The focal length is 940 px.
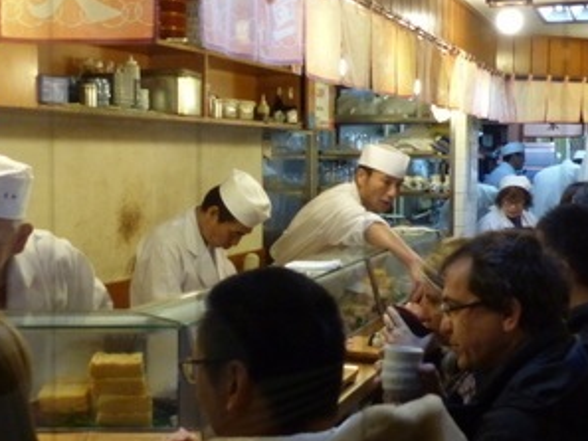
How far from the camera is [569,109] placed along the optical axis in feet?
24.7

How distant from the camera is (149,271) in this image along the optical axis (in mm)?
2980

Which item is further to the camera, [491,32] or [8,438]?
[491,32]

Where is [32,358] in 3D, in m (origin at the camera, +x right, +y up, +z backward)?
(-0.37, -0.20, -1.31)

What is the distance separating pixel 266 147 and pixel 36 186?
4.32ft

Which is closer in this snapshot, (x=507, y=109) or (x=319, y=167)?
(x=319, y=167)

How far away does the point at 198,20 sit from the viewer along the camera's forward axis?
8.82 feet

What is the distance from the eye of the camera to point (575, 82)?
731 cm

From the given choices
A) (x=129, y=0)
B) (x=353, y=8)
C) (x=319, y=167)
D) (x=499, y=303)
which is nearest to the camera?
(x=499, y=303)

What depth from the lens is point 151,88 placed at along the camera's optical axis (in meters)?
3.76

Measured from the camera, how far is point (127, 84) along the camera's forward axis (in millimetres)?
3627

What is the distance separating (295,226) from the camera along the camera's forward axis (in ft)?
12.6

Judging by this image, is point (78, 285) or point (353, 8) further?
point (353, 8)

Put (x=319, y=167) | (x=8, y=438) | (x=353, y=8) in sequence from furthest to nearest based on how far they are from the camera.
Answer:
(x=319, y=167) > (x=353, y=8) > (x=8, y=438)

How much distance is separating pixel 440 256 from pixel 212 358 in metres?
1.20

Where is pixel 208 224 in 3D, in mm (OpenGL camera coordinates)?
(-294, -14, -3212)

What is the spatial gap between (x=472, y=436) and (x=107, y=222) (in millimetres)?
2212

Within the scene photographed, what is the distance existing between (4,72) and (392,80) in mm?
2241

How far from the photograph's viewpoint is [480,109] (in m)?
7.11

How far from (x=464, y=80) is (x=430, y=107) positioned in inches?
30.8

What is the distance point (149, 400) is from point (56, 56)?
1865mm

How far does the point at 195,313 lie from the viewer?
1.99 metres

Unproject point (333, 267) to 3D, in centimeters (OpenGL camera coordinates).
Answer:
(14, -17, -332)
